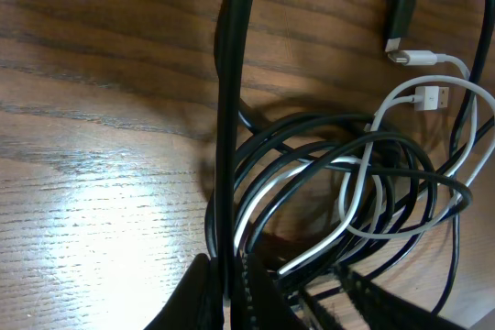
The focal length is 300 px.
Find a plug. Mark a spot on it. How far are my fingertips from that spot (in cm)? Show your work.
Where the fingertips would meet: at (224, 270), depth ~ 9.5 cm
Plug: at (434, 94), depth ~ 17.5 cm
Ahead = object depth - fingertip depth = 17.5 - 9.5 = 8.0 cm
Right of the fingertips ~ 12.3 cm
Down from the fingertips ~ -7.6 cm
Straight-line distance = sqrt(ahead**2 + right**2 + down**2) = sqrt(8.0**2 + 12.3**2 + (-7.6)**2) = 16.5 cm
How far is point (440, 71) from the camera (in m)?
0.17
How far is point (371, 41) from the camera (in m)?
0.15
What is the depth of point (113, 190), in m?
0.13
